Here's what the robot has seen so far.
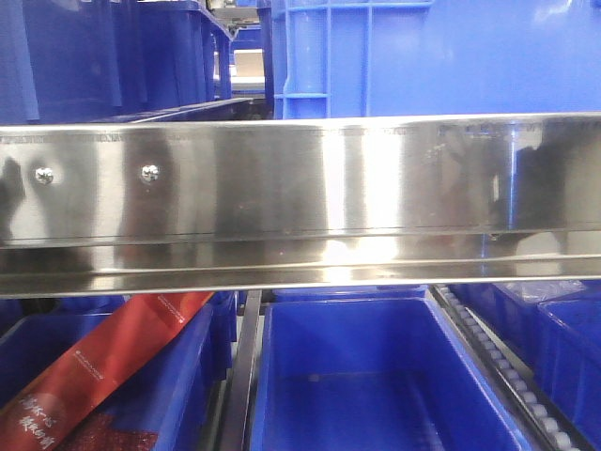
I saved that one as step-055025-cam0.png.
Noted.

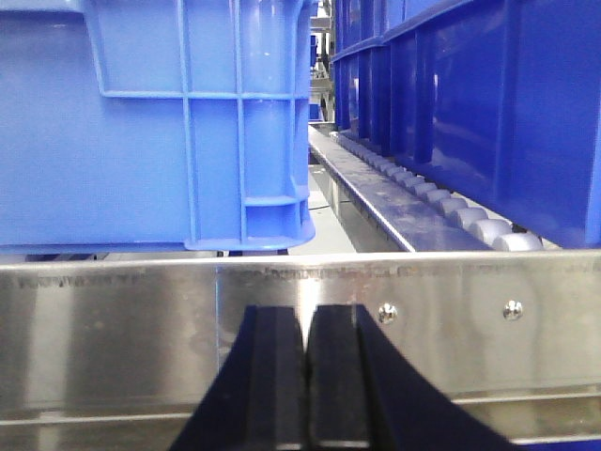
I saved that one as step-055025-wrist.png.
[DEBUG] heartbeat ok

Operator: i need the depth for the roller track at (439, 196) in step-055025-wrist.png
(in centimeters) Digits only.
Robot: 43.0
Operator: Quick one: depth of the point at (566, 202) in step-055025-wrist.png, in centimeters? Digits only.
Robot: 27.1
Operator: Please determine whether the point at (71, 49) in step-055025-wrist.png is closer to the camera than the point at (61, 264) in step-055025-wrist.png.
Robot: No
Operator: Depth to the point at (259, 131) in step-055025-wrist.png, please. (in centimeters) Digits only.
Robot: 23.6
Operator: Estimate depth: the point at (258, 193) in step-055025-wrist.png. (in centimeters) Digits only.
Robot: 24.6
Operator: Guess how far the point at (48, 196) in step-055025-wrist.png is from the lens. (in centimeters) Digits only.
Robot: 23.5
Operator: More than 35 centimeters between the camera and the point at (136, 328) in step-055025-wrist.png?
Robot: No
